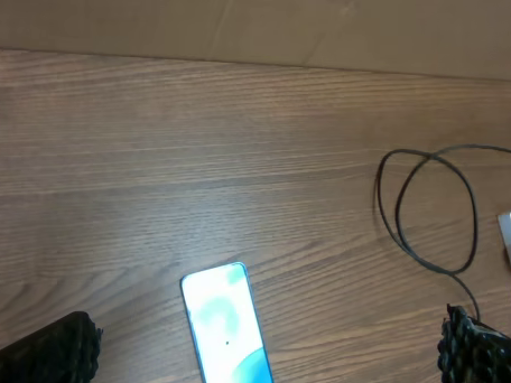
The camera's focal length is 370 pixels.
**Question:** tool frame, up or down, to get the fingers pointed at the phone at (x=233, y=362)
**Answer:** Down.

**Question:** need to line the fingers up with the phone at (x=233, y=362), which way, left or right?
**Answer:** Left.

